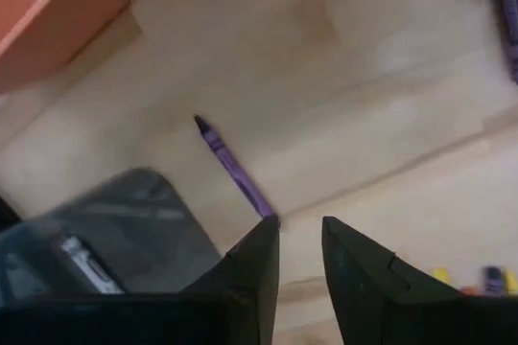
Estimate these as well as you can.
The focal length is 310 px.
What's the remaining forward stroke to the purple crayon seen at <235, 172>?

9.6 cm forward.

In this wrist-cam shot, is the purple crayon seen at <235, 172> right of the fingers? True or false?

false

